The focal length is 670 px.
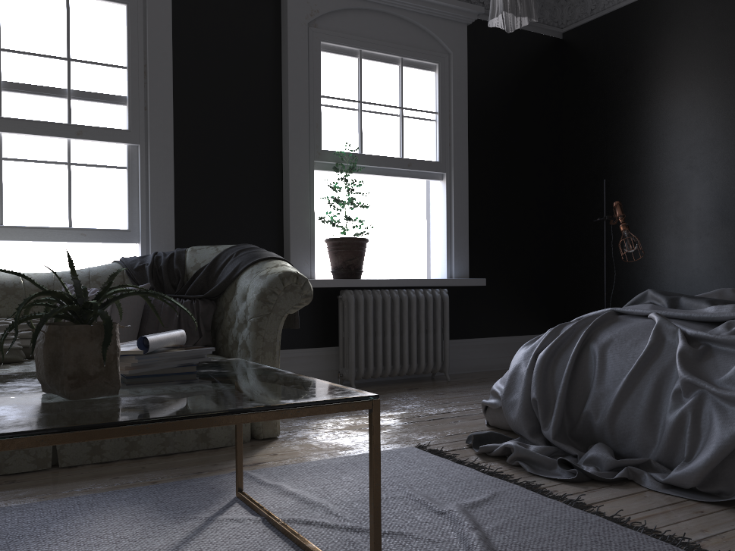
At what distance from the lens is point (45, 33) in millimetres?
4642

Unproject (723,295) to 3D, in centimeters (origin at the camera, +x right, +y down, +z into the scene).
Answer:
(213, 12, 404)

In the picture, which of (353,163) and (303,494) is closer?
(303,494)

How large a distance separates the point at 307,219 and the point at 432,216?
1.58 m

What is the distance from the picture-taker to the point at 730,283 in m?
5.63

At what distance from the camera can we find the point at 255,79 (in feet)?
18.0

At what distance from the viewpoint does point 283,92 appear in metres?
5.58

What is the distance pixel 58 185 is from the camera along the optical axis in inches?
185

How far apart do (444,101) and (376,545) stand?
5.17m

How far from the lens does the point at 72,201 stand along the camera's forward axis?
4.75 metres

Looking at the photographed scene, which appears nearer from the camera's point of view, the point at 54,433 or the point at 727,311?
the point at 54,433

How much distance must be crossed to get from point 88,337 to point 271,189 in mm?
3926

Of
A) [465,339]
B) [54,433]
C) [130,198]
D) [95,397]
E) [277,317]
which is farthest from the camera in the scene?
[465,339]

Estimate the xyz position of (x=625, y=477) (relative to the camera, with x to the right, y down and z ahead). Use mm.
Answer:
(1111, 873, 2888)

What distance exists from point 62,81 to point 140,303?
1.84m

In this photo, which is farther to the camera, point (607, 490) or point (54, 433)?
point (607, 490)

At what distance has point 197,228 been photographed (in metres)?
5.23

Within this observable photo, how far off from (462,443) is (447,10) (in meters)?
4.26

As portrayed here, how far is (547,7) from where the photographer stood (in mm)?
7080

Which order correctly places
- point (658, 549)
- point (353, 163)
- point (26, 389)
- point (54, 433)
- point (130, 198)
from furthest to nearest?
point (353, 163)
point (130, 198)
point (658, 549)
point (26, 389)
point (54, 433)

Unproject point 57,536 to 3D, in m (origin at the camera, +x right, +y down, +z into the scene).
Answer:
(-1.06, 0.89, 2.26)

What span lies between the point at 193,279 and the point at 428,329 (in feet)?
7.64

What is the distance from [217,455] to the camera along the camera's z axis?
3.36m
